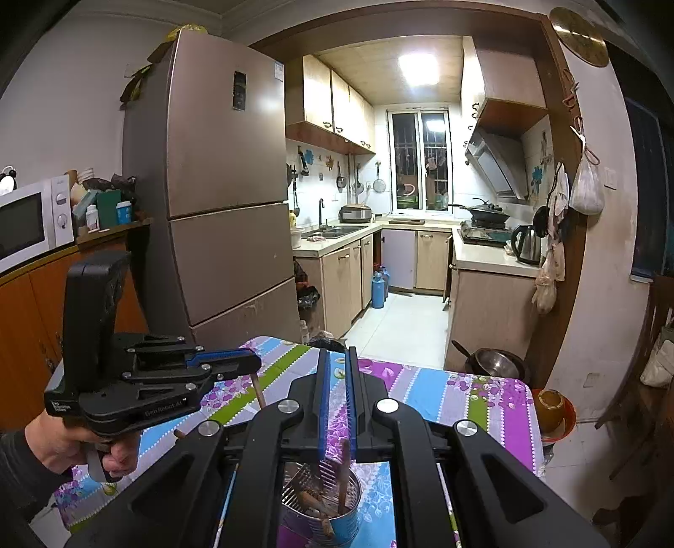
Estimate how far from the lens the spot at column 308, row 447 is. About 0.07m.
Need depth of the spot at column 533, row 196 from the camera. About 1.26m from the camera.
I want to know how far the spot at column 458, row 108 is from the camera. Somewhere near 2.31m.
closest to cam between the spot at column 350, row 327 and the spot at column 541, row 361? The spot at column 541, row 361, I think.
Of the two, the spot at column 217, row 244 and the spot at column 359, row 251, which one is farther back? The more distant is the spot at column 359, row 251.
